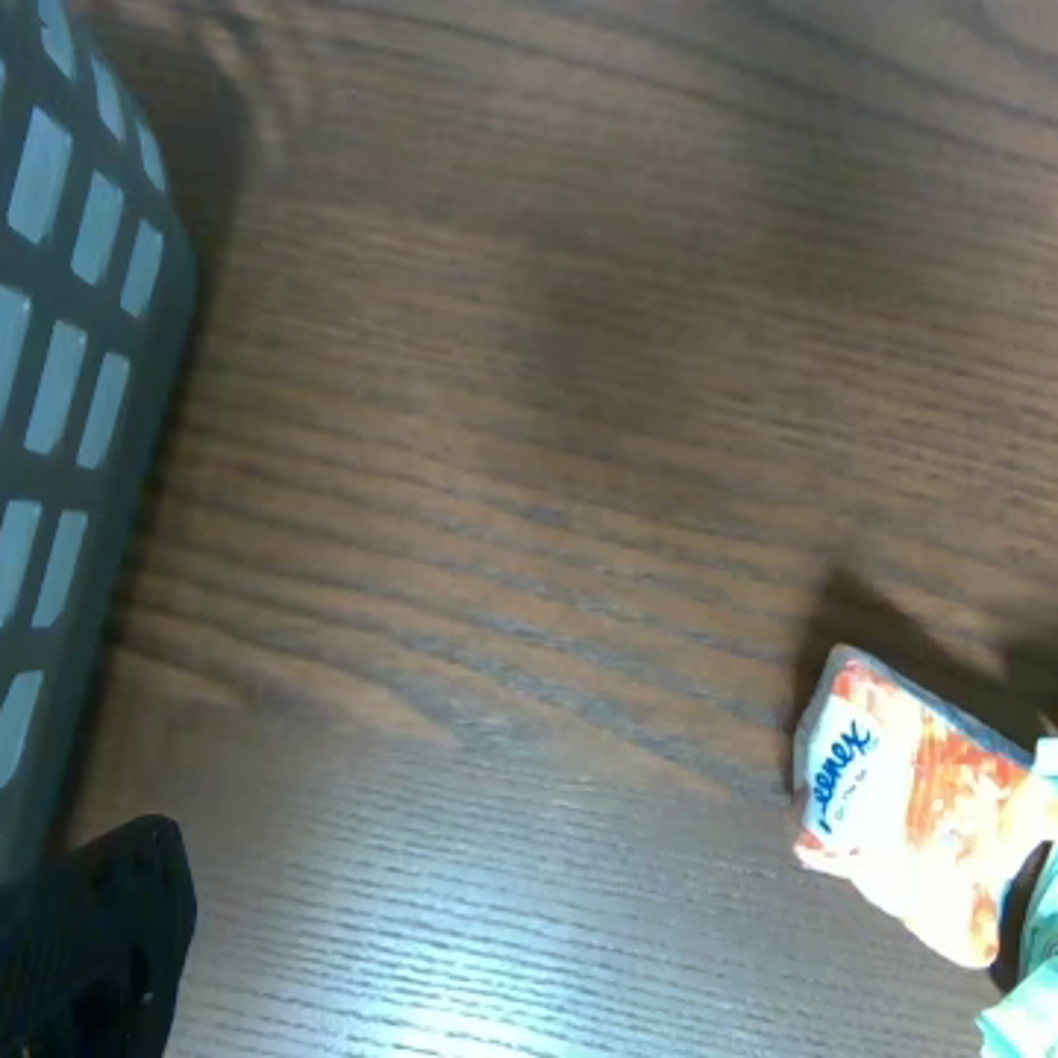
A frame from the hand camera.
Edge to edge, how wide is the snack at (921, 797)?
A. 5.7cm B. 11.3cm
A
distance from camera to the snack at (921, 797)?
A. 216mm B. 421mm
A
